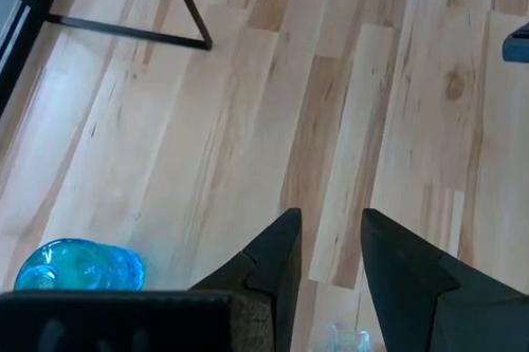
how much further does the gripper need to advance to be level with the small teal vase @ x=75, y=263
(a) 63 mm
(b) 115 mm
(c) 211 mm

(b) 115 mm

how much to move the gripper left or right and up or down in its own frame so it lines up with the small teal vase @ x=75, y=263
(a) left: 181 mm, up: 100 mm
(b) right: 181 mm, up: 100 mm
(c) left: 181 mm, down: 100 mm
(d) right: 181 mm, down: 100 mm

(c) left: 181 mm, down: 100 mm

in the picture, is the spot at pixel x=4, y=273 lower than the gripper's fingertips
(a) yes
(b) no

(a) yes

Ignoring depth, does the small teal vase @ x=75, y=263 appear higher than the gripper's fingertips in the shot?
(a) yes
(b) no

(b) no

